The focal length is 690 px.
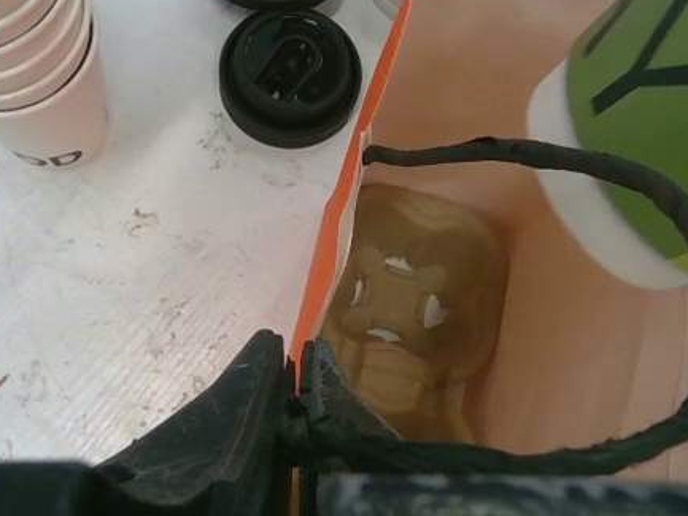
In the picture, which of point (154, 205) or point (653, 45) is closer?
point (653, 45)

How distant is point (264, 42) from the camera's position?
41.9cm

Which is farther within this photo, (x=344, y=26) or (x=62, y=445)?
(x=344, y=26)

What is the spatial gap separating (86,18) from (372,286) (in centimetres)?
19.0

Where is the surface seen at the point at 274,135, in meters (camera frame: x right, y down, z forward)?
(-0.043, -0.075, 0.423)

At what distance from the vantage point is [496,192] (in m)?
0.35

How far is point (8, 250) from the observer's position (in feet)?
1.31

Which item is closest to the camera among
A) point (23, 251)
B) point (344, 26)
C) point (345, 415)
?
point (345, 415)

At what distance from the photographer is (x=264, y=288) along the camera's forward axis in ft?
1.37

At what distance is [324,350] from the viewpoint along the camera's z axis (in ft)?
0.42

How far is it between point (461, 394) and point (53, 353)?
233 millimetres

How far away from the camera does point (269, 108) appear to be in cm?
41.1

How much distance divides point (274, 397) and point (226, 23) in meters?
0.39

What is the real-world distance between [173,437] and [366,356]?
0.909 ft

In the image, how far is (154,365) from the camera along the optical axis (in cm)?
39.7

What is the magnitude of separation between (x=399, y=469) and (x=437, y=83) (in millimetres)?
184

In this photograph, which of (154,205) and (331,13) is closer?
(154,205)

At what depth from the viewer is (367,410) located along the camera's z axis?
99 mm

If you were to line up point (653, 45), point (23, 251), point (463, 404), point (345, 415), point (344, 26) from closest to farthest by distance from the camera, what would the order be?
point (345, 415), point (653, 45), point (463, 404), point (23, 251), point (344, 26)

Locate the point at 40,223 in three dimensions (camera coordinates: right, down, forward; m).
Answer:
(-0.182, -0.021, 0.405)

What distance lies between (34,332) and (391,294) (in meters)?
0.21

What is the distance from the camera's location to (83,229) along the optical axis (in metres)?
0.41

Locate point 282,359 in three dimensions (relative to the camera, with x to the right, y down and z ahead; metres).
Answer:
(-0.011, 0.018, 0.124)
